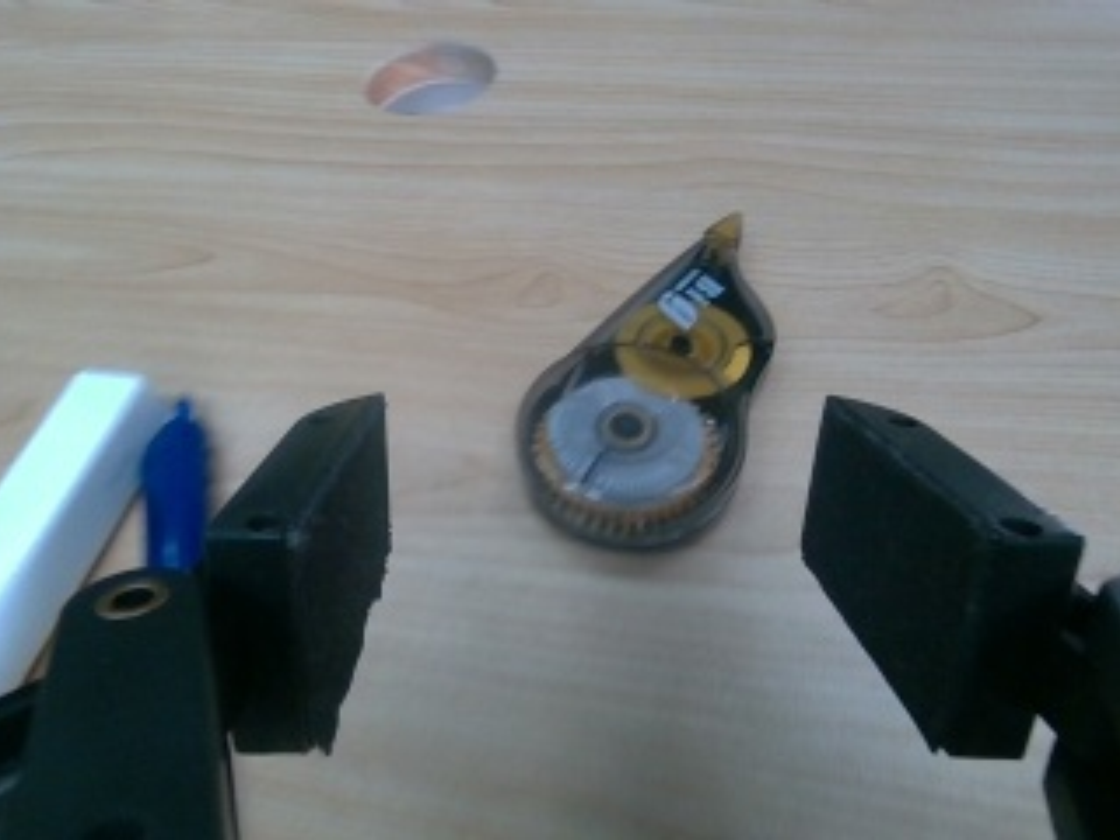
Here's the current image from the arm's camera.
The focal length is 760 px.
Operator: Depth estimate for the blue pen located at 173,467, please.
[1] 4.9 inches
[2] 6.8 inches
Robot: 2
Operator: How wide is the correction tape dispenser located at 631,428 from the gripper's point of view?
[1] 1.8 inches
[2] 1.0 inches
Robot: 1
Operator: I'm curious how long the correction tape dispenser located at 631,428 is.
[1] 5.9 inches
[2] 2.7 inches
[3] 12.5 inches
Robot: 2
